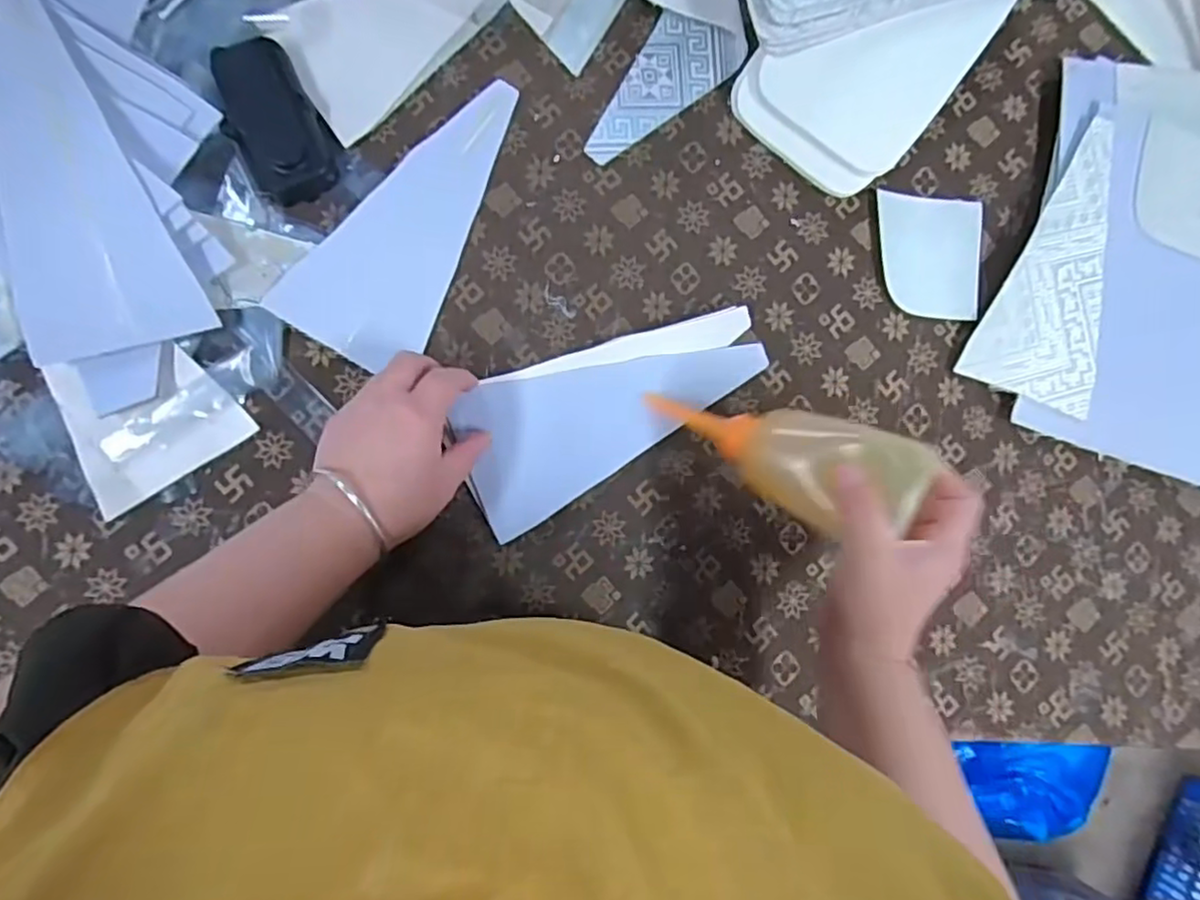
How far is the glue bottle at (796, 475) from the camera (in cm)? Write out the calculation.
Edge pixels: (647, 396), (944, 470)
Physical size ≈ 19.6 cm
Size in the image = √((944 − 647)² + (470 − 396)²) = 306 px
Focal length ≈ 660 px
Depth = focal length × physical size / size in the image = 660 × 19.6 / 306 = 42.3 cm
